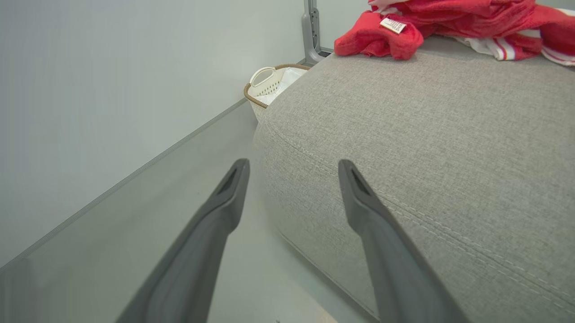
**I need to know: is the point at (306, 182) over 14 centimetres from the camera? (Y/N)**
Y

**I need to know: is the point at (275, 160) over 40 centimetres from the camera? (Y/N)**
N

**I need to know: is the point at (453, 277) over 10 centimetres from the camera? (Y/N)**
Y

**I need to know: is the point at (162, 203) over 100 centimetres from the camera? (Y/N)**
N

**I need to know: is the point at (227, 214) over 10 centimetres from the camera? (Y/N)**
N

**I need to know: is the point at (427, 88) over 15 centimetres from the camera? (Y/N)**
Y

